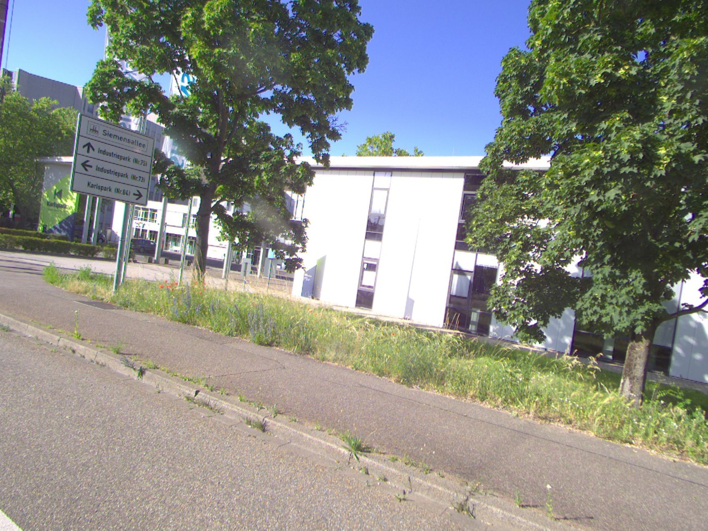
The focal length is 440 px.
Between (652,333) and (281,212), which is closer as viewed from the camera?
(652,333)

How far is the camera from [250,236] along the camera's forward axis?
18.0 meters

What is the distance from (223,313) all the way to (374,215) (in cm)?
1656

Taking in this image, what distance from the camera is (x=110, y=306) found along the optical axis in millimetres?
10982

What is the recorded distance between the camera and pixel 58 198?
46587 mm

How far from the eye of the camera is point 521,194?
1001cm

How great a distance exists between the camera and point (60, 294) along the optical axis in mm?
11287

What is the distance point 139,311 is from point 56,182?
151 ft

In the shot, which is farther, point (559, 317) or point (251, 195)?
point (251, 195)

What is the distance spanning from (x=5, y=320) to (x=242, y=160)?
312 inches

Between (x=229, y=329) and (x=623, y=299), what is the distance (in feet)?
22.1

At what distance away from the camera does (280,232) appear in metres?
15.0

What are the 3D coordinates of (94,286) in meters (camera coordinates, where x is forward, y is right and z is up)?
(14.02, -8.16, -0.66)

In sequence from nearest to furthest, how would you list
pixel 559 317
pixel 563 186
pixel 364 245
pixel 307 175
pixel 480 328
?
pixel 563 186 < pixel 559 317 < pixel 307 175 < pixel 480 328 < pixel 364 245

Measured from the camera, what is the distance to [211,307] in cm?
869

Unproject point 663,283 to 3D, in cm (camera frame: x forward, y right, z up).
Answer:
(772, 560, -32)

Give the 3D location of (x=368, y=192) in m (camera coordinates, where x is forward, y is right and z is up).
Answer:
(25.01, 0.86, 3.98)

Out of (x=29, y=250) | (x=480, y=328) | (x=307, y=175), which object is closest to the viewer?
(x=307, y=175)

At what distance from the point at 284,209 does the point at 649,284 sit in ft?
41.3

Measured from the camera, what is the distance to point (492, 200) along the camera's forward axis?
10.6 m

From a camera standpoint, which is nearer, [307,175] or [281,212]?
[307,175]

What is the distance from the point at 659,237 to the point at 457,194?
1535 cm

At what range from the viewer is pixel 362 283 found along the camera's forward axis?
2476cm
